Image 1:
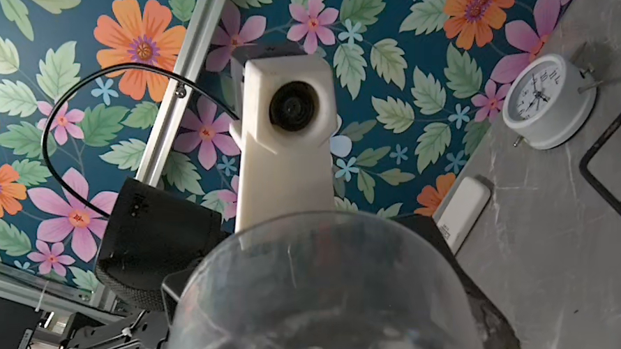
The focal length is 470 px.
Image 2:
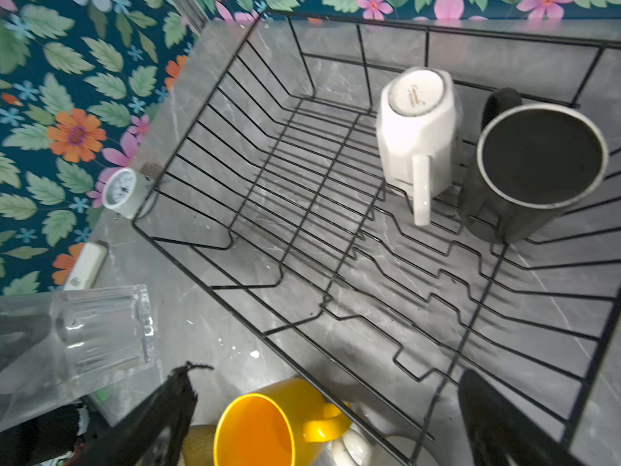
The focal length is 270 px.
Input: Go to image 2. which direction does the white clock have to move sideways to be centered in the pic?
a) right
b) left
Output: a
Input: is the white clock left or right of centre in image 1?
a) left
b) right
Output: b
